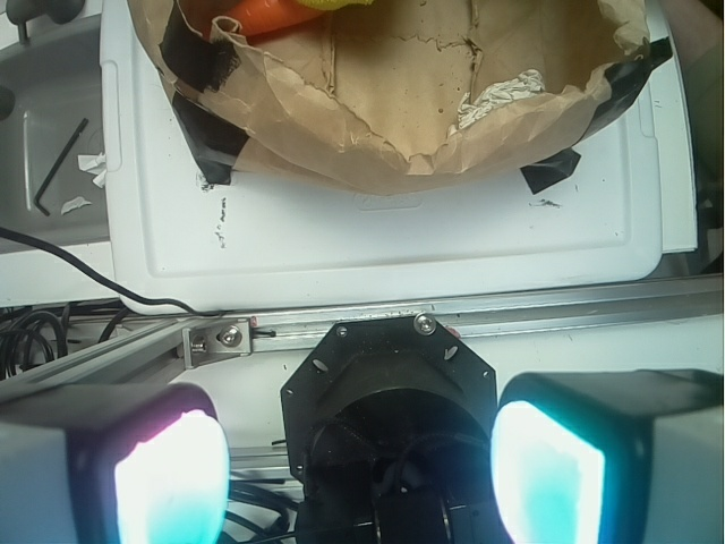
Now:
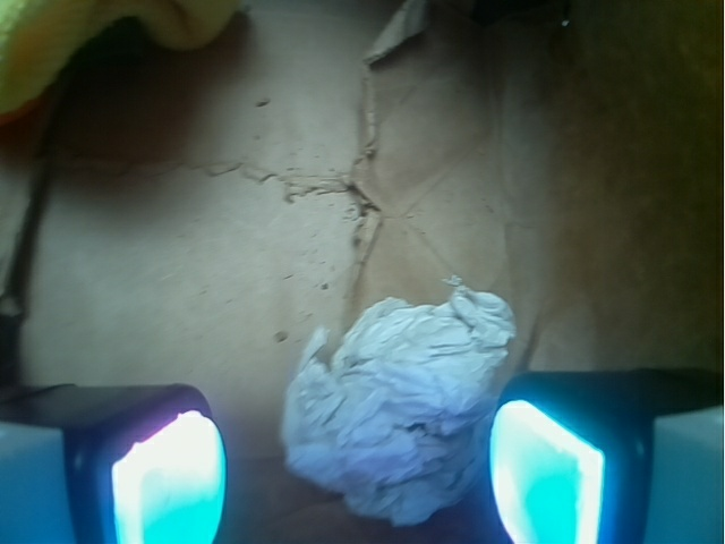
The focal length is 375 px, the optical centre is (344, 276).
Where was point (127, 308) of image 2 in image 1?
[376, 99]
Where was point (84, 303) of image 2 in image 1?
[359, 98]
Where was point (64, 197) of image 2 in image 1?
[343, 53]
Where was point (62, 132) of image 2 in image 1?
[335, 25]
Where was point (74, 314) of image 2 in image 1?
[355, 102]
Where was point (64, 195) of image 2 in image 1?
[343, 53]
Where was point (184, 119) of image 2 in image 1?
[388, 15]
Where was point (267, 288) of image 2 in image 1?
[432, 89]
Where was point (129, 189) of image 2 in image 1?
[369, 49]
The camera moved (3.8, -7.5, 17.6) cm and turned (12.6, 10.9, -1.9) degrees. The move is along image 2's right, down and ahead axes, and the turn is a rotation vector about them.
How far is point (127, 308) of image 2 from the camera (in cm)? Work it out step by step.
Match in image 1: (376, 99)
Lens distortion: small
Without the rotation = (376, 99) rotated by (-12.6, -10.9, 1.9) degrees = (309, 192)
Disparity in x = 309 - 127 = 182 px
Pixels from centre = 309 - 344 = -35 px
Depth = (focal length × move right - pixels from centre × move ahead) / disparity = (375 × 3.8 - (-35) × 17.6) / 182 = (1425 - (-616)) / 182 = 2041 / 182 = 11.2 cm
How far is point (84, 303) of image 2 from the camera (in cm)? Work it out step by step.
Match in image 1: (359, 98)
Lens distortion: too large to triangulate
Depth ≈ 10.6 cm
